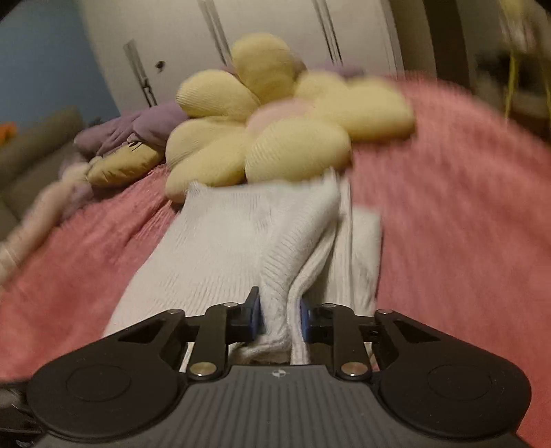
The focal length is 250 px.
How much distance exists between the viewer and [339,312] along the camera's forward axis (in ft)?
0.302

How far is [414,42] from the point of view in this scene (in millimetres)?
2367

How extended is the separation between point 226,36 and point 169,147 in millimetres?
1614

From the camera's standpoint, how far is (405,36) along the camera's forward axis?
2.330 m

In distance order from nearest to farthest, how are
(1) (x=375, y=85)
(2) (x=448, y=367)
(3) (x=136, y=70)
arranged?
(2) (x=448, y=367) → (1) (x=375, y=85) → (3) (x=136, y=70)

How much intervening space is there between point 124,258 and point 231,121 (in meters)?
0.349

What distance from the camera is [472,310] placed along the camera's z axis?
0.131 meters

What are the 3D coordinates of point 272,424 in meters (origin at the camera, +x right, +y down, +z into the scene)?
(-0.001, 0.037, 0.039)

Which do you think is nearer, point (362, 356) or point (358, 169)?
point (362, 356)

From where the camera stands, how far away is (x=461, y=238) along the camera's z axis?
6.96 inches

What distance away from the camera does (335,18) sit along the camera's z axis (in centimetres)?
131.1

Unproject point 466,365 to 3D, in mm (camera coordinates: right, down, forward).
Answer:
(49, 35, 47)

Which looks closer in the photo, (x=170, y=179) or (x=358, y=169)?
(x=358, y=169)

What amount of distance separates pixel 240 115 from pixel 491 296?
1.758 ft

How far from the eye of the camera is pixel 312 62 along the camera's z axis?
1574 millimetres

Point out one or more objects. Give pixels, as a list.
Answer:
- knit [275,248]

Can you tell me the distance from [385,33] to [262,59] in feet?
5.100

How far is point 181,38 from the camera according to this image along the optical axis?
149.9 cm
